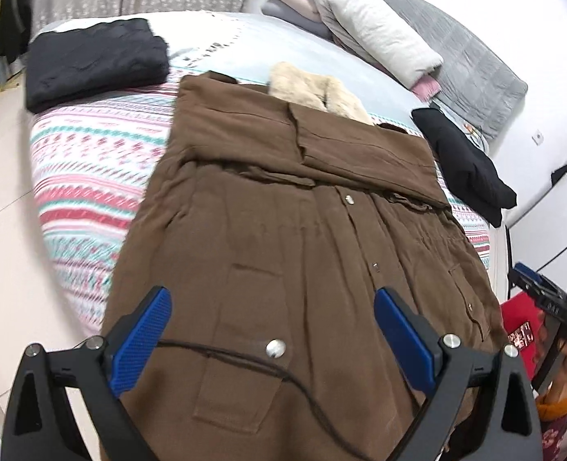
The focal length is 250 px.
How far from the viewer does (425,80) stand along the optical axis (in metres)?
1.05

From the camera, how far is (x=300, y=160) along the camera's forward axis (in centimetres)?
33.7

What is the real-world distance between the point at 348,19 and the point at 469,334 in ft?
4.94

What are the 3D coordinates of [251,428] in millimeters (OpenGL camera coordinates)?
(-22, -146, -142)

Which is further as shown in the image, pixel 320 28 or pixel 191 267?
pixel 320 28

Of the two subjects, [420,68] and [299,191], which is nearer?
[299,191]

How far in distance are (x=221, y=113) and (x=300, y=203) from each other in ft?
0.58

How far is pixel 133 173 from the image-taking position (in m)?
0.24

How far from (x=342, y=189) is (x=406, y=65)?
1211 mm

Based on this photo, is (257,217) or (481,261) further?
(481,261)

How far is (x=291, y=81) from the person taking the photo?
43.0cm

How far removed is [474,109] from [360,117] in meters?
1.38

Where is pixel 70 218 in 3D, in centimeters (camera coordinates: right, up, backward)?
(-21.0, 1.1, -18.2)

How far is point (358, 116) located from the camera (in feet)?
1.54

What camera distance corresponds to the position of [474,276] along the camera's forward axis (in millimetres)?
336

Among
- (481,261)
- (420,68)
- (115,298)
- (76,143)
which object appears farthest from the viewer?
(420,68)

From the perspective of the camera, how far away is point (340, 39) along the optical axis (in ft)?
3.72

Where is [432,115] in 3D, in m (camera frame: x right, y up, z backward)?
(0.527, 0.396, -0.702)

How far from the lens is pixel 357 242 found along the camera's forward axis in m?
0.29

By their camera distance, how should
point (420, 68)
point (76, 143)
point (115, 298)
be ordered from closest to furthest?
1. point (115, 298)
2. point (76, 143)
3. point (420, 68)

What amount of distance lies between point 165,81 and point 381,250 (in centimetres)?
47.5

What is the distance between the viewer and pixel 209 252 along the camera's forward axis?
0.22 m

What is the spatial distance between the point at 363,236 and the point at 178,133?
10.36 inches
